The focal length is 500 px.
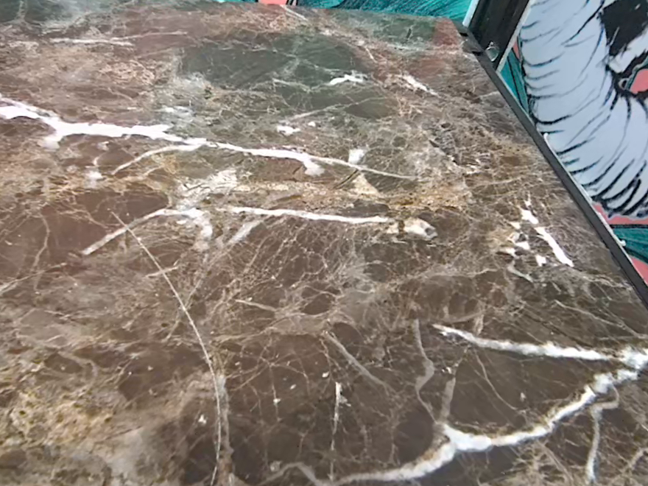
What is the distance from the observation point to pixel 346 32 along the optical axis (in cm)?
37.1

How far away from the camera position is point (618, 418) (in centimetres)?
20.9

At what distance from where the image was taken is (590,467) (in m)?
0.192

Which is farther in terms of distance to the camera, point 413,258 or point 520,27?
point 520,27

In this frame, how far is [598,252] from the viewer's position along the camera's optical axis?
27.1cm

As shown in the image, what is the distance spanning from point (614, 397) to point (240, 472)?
0.160 metres

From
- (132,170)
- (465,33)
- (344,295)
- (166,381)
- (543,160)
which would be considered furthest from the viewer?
(465,33)

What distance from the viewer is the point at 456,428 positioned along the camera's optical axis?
19.2cm

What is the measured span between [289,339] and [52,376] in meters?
0.088

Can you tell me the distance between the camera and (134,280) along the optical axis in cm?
20.4

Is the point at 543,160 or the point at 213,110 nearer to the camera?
the point at 213,110

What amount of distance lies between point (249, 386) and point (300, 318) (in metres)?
0.036

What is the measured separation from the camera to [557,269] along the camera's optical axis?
0.845 ft

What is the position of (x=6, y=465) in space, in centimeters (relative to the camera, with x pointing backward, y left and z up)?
(-15.1, 10.2, -6.7)

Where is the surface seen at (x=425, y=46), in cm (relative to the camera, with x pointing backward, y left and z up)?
(-38.0, -7.5, 13.7)

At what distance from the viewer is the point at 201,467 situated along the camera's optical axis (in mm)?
163

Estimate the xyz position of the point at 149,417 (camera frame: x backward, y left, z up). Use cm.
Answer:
(-17.0, 6.2, -5.8)

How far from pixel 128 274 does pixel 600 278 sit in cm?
22.9

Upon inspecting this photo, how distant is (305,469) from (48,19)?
30.0 centimetres

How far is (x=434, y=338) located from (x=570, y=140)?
26.3 cm

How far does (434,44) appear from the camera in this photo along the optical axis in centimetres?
38.5

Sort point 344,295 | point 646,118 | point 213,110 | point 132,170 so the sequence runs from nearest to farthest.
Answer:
point 344,295
point 132,170
point 213,110
point 646,118

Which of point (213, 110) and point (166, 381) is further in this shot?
point (213, 110)
